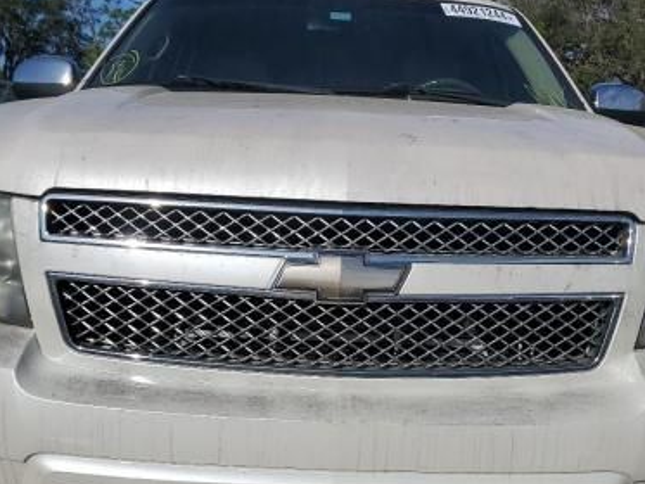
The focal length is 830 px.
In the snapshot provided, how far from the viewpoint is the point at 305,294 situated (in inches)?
68.9

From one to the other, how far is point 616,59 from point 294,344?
36.3 m

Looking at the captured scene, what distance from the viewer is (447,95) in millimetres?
2783

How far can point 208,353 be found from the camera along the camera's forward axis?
5.92ft

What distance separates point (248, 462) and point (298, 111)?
91 centimetres

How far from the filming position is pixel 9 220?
1.86 m

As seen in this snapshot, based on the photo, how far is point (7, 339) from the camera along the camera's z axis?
1.81 meters

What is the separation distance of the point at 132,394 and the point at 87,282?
0.27m

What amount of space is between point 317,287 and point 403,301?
0.62 feet

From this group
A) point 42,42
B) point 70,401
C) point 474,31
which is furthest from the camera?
point 42,42

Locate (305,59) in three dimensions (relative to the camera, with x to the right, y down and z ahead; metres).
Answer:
(-0.06, -0.64, 2.98)

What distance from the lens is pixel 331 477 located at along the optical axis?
5.50ft

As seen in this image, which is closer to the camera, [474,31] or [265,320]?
[265,320]

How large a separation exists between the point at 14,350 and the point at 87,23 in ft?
149

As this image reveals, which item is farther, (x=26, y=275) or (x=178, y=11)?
(x=178, y=11)

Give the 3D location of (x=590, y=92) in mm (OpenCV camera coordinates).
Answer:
(1115, -619, 3486)

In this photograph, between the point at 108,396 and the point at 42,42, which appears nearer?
the point at 108,396

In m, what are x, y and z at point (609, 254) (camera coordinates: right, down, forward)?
(0.65, 0.03, 1.87)

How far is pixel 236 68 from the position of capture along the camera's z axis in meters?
2.93

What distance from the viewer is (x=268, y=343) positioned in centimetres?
179

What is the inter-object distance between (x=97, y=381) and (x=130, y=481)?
0.74 feet

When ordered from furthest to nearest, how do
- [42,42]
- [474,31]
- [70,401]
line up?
1. [42,42]
2. [474,31]
3. [70,401]

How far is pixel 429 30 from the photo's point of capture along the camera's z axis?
10.7 feet
